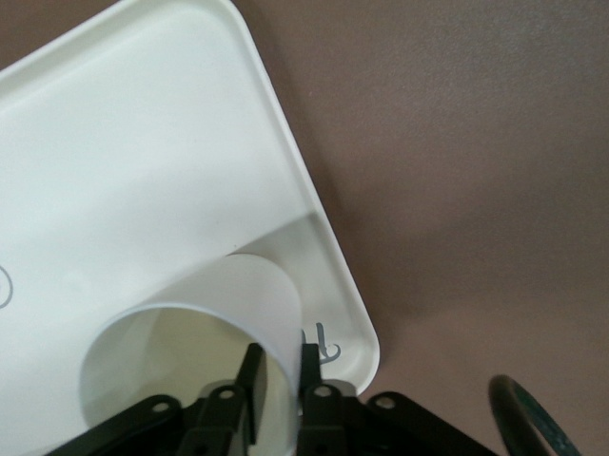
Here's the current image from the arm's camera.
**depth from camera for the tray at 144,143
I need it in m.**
~0.183 meters

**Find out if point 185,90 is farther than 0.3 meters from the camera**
No

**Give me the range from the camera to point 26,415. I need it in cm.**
~23.4 centimeters

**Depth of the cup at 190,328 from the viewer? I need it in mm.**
~185 millimeters

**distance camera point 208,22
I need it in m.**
~0.165 meters

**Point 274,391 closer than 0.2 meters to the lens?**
Yes

